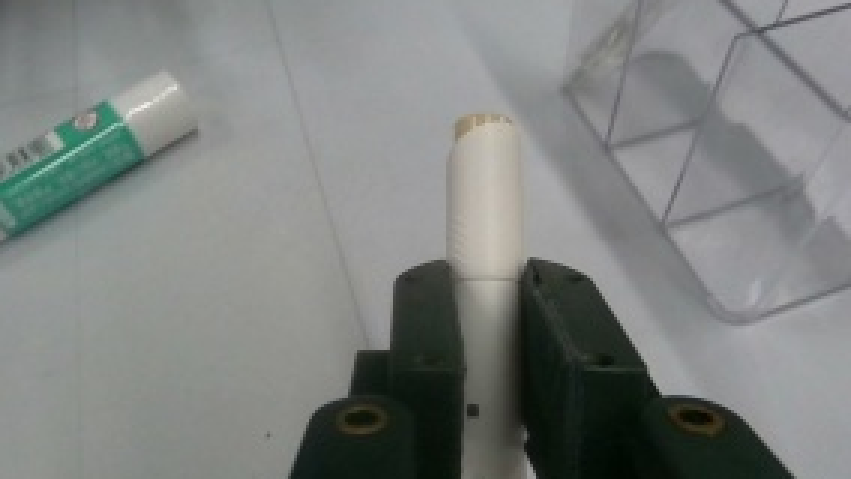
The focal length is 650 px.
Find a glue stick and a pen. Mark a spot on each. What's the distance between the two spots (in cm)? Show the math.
Glue stick: pixel (55, 166), depth ≈ 23.2 cm
Pen: pixel (486, 208), depth ≈ 9.5 cm
Offset in the image plane ≈ 14.6 cm
Depth offset = 23.2 - 9.5 = 13.7 cm
Straight-line distance = √(offset in the image plane² + depth offset²) = √(14.6² + 13.7²) = 20.0 cm
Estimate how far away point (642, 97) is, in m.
0.21
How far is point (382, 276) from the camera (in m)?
0.22
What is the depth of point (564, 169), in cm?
24.6
